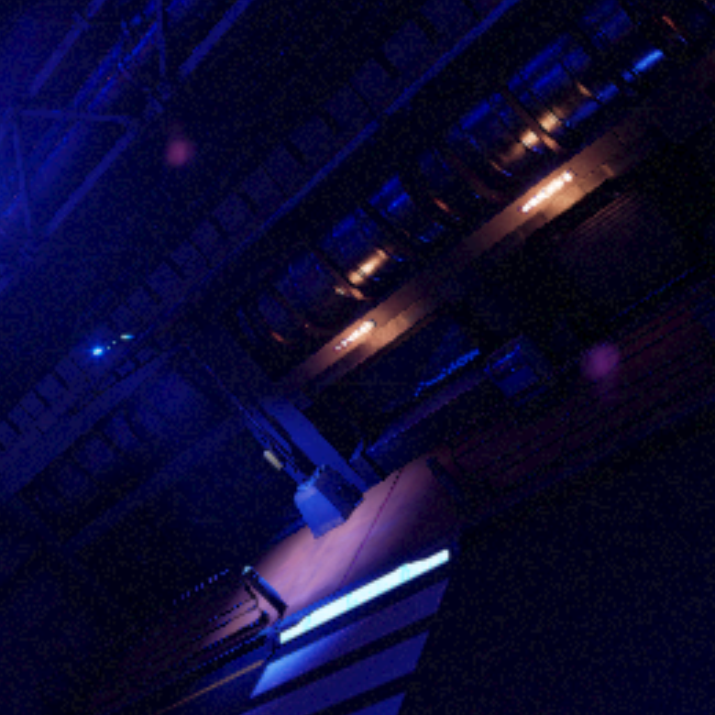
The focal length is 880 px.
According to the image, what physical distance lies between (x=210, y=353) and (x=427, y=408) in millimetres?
4897

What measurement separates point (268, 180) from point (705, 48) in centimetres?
815

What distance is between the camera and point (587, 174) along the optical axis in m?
14.4

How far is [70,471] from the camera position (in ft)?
78.1

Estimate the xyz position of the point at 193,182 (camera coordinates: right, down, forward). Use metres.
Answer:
(-3.63, -3.97, 19.13)

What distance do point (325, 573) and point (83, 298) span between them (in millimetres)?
8408

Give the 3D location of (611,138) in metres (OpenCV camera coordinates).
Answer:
(4.13, -3.62, 13.93)

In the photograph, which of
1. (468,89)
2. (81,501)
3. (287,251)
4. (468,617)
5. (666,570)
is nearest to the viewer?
(666,570)

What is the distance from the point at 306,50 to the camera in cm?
1626

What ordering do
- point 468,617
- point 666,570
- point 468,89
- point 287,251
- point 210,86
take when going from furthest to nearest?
1. point 287,251
2. point 210,86
3. point 468,89
4. point 468,617
5. point 666,570

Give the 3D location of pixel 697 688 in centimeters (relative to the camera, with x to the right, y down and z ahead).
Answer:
(302, 287, 830)

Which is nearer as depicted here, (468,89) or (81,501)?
(468,89)

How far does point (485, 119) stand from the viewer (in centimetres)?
1493

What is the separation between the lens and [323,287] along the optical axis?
17.8m

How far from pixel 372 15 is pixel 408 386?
7.90 m

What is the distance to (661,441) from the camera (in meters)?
12.2

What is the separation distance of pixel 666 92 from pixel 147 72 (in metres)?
8.76

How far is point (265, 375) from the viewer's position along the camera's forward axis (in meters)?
19.1

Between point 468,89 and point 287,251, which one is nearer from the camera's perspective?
point 468,89

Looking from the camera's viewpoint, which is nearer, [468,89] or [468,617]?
[468,617]

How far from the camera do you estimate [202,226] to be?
707 inches

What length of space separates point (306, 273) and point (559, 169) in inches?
227

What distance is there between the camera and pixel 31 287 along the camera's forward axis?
67.4 feet
